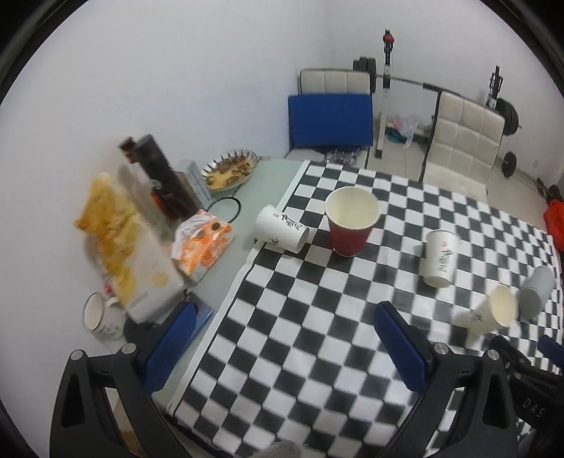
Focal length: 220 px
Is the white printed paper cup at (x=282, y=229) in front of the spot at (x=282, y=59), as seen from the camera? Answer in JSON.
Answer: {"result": true}
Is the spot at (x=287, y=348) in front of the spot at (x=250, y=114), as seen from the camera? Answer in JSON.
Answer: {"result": true}
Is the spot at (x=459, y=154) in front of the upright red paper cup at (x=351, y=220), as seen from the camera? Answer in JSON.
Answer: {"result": false}
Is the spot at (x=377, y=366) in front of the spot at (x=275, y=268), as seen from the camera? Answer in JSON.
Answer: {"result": true}
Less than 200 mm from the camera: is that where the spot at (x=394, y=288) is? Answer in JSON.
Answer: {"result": false}
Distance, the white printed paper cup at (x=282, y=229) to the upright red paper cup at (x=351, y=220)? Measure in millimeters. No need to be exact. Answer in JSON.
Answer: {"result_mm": 122}
